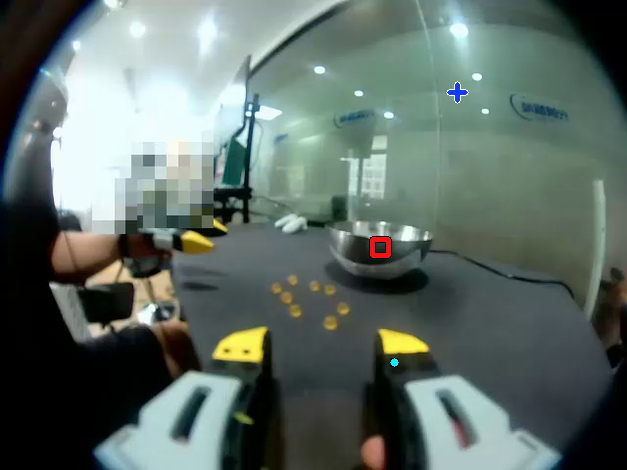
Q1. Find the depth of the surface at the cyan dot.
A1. 7.1cm

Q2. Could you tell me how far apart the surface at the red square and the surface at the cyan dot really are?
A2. 22.0cm

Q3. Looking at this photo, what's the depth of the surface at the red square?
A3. 28.1cm

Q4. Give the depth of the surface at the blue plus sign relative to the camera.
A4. 47.3cm

